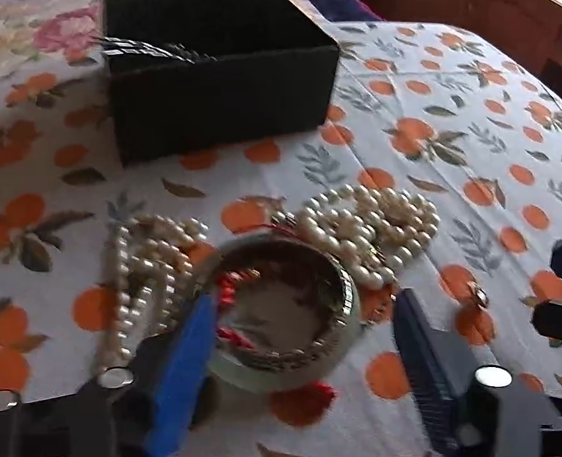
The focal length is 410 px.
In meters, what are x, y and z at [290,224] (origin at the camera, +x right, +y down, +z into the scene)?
(0.004, -0.002, 0.181)

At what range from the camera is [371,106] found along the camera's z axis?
0.27m

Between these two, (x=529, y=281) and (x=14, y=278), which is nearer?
(x=14, y=278)

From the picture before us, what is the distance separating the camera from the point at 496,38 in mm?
1186

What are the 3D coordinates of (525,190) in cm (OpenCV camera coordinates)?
(16.1, -2.3, 23.4)

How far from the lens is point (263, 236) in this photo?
0.558 feet

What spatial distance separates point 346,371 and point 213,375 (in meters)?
0.05

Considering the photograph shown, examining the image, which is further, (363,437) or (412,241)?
(412,241)

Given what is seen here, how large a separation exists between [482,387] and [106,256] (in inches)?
6.24

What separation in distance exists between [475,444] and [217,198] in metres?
0.17

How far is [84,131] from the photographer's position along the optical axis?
0.23 m

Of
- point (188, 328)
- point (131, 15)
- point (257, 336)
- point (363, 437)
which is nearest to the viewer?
point (188, 328)

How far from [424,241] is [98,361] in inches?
6.22

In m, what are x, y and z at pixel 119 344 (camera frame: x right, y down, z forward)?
(-0.063, 0.046, 0.146)

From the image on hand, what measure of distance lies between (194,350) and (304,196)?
0.12 m

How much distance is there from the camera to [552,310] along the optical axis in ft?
0.43

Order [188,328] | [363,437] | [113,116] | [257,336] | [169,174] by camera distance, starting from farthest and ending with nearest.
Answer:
[169,174] → [113,116] → [257,336] → [363,437] → [188,328]

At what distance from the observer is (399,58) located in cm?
33.2

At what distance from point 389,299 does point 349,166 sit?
0.286 feet

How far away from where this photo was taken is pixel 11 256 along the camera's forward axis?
6.53 inches

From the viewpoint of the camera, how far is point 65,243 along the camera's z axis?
175 mm

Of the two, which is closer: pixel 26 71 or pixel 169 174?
pixel 169 174

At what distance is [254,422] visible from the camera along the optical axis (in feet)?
0.45
